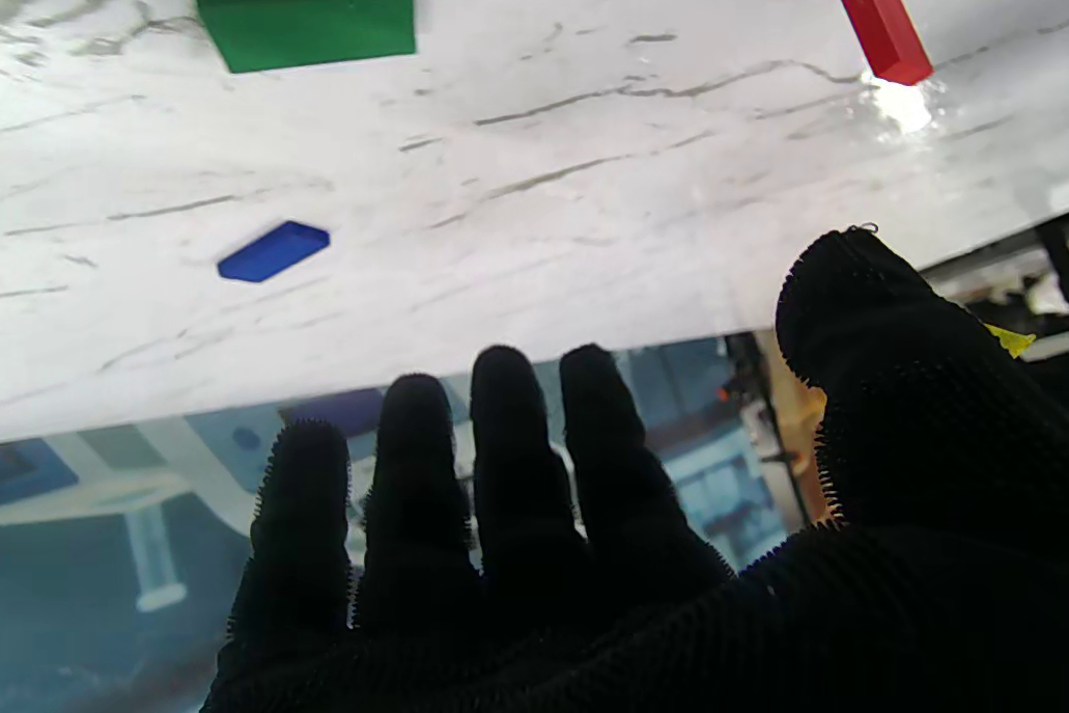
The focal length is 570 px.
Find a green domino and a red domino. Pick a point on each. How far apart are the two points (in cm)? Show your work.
Green domino: pixel (293, 19), depth ≈ 11.9 cm
Red domino: pixel (874, 8), depth ≈ 13.6 cm
Gap across the image ≈ 13.2 cm
Depth gap = 13.6 − 11.9 = 1.7 cm
Total distance = √(gap across the image² + depth gap²) = √(13.2² + 1.7²) = 13.3 cm
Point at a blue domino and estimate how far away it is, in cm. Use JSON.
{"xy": [293, 239], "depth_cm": 20.6}
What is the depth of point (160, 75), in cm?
12.5
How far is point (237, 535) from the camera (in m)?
0.56
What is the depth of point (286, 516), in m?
0.12
